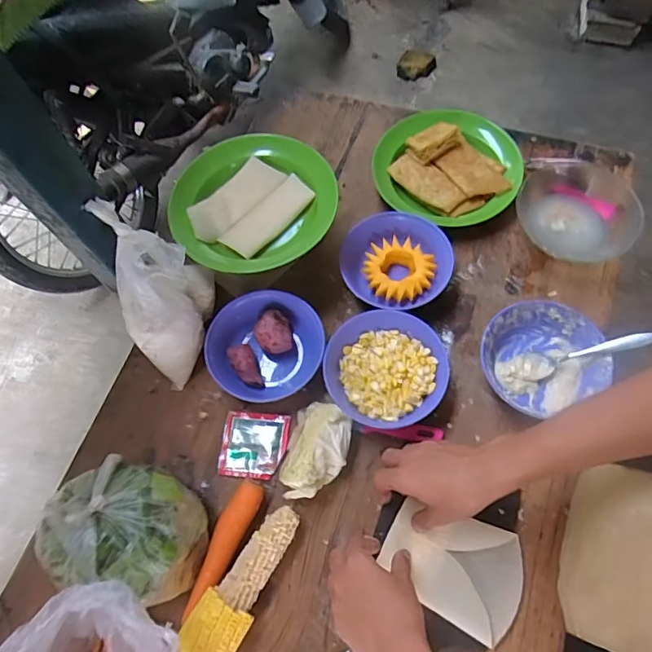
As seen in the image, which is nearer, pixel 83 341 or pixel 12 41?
pixel 12 41

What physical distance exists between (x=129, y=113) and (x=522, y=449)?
66.88 inches

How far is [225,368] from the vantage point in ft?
2.100

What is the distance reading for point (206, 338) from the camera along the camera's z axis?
0.652 metres

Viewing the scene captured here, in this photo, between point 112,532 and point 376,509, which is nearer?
point 112,532

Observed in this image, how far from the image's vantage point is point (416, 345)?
62.9 cm

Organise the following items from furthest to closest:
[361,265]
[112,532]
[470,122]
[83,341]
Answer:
[83,341]
[470,122]
[361,265]
[112,532]

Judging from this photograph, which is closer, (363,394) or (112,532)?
(112,532)

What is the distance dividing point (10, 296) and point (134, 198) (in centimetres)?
67.7

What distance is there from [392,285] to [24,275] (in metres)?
1.437

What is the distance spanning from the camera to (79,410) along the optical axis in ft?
5.561

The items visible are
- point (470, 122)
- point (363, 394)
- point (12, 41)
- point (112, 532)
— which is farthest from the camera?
point (12, 41)

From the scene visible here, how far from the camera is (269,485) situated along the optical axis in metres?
0.599

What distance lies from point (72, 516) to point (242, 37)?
7.315 ft

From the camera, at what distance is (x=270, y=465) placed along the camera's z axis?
0.603 meters

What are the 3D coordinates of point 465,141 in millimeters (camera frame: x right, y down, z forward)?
(221, -292, 775)

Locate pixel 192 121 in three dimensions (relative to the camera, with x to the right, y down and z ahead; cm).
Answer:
(-52.5, -80.7, 193.1)

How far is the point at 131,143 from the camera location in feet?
5.238

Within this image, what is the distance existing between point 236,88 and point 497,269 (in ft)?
5.349

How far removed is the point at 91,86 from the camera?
1596 millimetres

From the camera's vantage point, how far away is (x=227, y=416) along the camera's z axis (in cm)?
63.9

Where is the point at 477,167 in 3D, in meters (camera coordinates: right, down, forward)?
(0.234, -0.244, 0.754)

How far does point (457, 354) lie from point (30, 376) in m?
1.694
